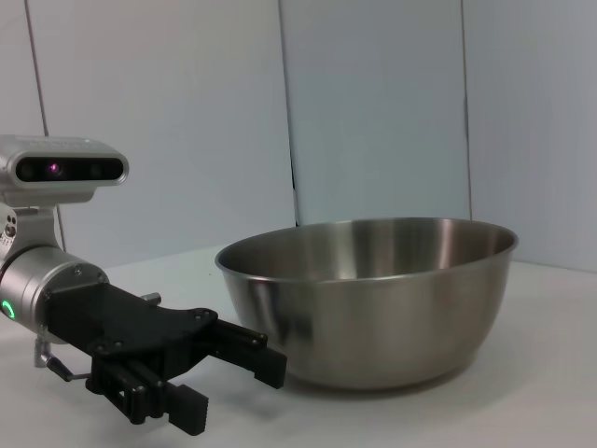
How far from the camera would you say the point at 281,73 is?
97.0cm

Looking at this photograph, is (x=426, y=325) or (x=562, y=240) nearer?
(x=426, y=325)

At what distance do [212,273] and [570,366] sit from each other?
1.564ft

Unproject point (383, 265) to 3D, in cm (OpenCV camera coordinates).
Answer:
(7.0, 3.6, 50.1)

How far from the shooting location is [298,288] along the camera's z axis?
341mm

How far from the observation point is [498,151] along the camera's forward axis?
67.0cm

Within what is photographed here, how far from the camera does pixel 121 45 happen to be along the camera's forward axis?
82.4 centimetres

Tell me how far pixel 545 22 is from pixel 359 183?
36.3 cm

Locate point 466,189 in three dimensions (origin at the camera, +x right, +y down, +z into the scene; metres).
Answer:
(0.206, -0.045, 0.719)

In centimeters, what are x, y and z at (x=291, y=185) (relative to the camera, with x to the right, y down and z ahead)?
(-2.4, -7.2, 101.5)

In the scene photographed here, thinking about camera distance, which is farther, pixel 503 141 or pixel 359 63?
pixel 359 63

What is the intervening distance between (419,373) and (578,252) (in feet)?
1.133

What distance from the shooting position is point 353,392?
0.380m

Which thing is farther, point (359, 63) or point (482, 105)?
point (359, 63)

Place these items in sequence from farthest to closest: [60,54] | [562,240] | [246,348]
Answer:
[60,54] > [562,240] > [246,348]

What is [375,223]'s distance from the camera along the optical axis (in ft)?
1.668

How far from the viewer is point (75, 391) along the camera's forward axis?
0.420 meters

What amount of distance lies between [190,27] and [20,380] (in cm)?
60.3

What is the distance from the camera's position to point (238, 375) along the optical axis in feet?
1.383

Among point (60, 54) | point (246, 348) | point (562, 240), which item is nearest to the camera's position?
point (246, 348)

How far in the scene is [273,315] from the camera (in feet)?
1.187

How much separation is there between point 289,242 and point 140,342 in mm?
220

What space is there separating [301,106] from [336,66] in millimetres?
114
